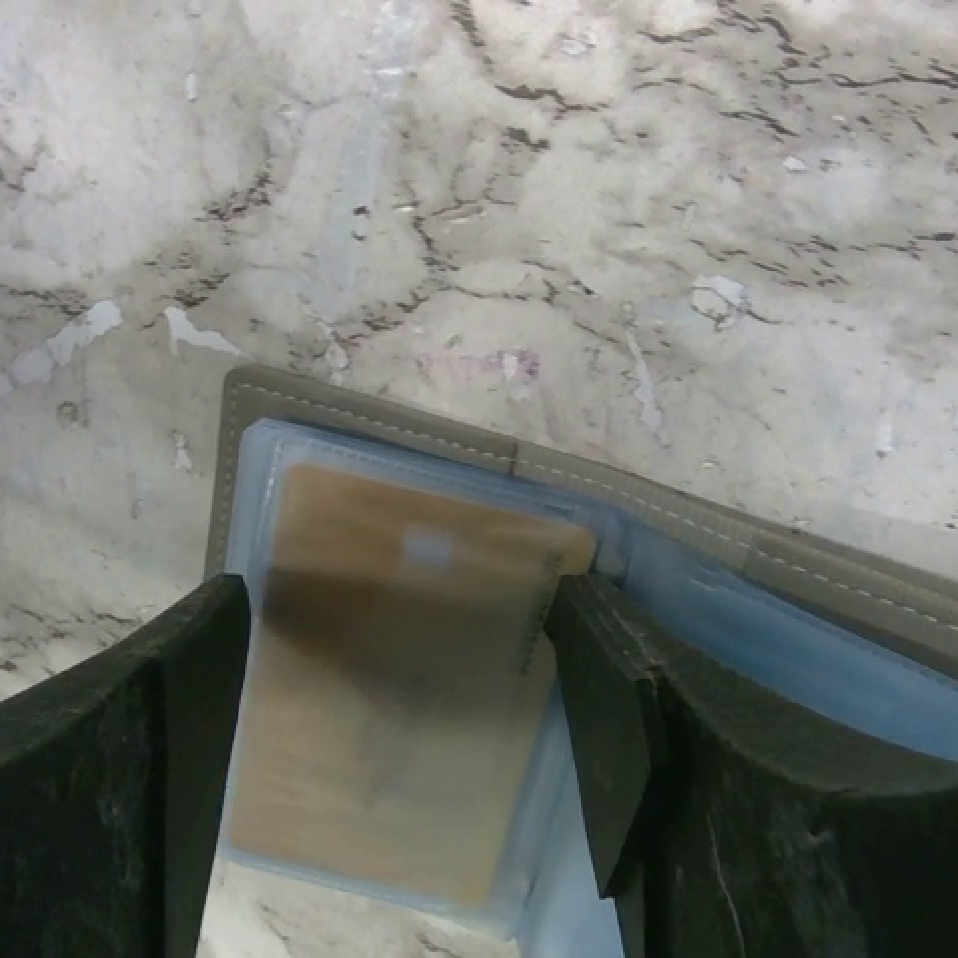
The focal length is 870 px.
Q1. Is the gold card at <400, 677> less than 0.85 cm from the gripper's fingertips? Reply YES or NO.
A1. NO

